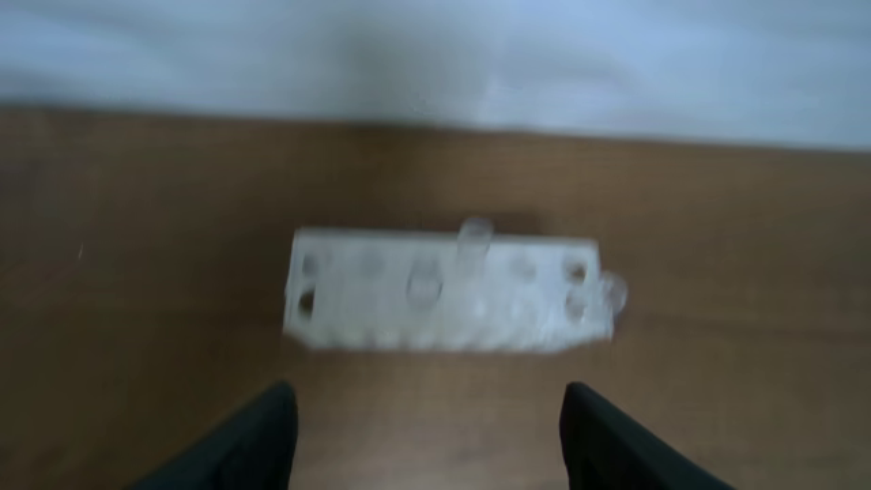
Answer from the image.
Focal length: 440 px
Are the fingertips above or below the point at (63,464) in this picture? Above
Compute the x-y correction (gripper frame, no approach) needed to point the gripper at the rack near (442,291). Right by 0.005 m and down by 0.057 m
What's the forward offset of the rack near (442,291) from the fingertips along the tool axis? 0.138 m
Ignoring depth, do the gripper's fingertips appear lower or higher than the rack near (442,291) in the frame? Lower
